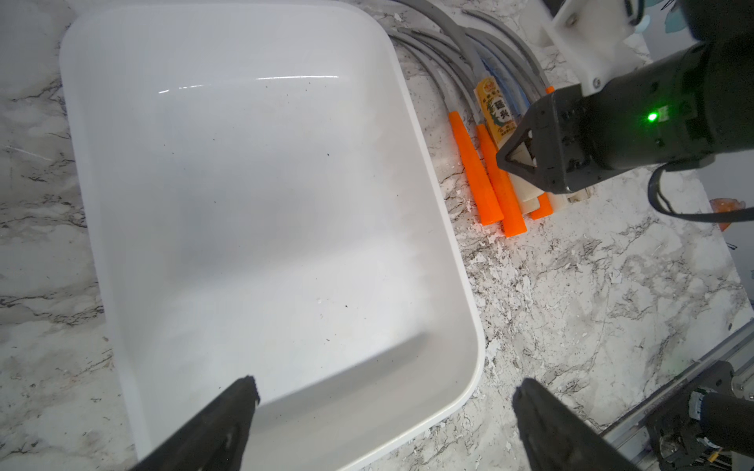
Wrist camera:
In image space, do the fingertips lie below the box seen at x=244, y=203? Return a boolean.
True.
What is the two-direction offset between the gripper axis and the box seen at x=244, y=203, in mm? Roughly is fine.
Roughly 130 mm to the left and 1 mm up.
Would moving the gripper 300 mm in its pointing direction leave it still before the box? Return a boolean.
false
